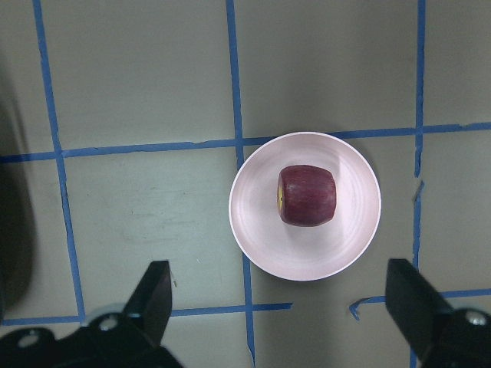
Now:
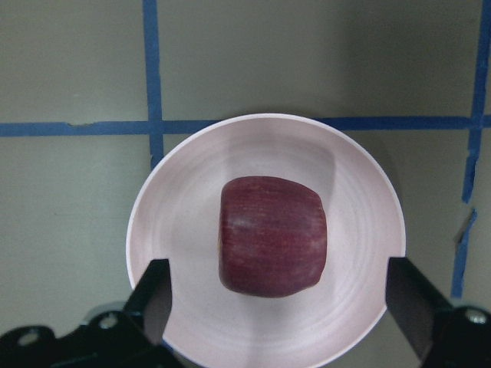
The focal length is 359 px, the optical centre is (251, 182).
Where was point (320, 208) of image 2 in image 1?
[332, 178]
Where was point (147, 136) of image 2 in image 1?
[234, 147]
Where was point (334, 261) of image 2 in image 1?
[342, 214]
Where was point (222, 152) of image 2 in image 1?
[277, 154]
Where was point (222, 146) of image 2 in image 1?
[277, 150]
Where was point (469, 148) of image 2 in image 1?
[416, 145]
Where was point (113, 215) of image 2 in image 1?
[216, 192]
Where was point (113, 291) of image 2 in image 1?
[215, 237]
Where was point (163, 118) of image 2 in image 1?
[243, 137]
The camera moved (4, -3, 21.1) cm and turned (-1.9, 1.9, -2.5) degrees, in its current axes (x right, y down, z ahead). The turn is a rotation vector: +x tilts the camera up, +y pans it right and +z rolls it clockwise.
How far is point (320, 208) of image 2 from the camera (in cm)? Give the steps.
Match in image 1: (332, 178)
Lens distortion: small
With the camera's turn undone = (332, 178) rotated by (1.9, -1.9, 2.5) degrees = (320, 169)
Shift in y = 169 − 208 = -39 px
Pixels from centre = 169 − 182 = -13 px
Depth = (focal length × move down − pixels from centre × move ahead) / shift = (359 × (-3) − (-13) × 21.1) / (-39) = (-1077 − (-274.3)) / (-39) = -802.7 / (-39) = 20.6 cm
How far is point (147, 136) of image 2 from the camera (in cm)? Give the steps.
Match in image 1: (234, 147)
Lens distortion: small
With the camera's turn undone = (234, 147) rotated by (1.9, -1.9, 2.5) degrees = (224, 134)
Shift in x = 224 − 147 = 77 px
Pixels from centre = 224 − 251 = -27 px
Depth = (focal length × move right − pixels from centre × move ahead) / shift = (359 × 4 − (-27) × 21.1) / 77 = (1436 − (-569.7)) / 77 = 2005.7 / 77 = 26.0 cm
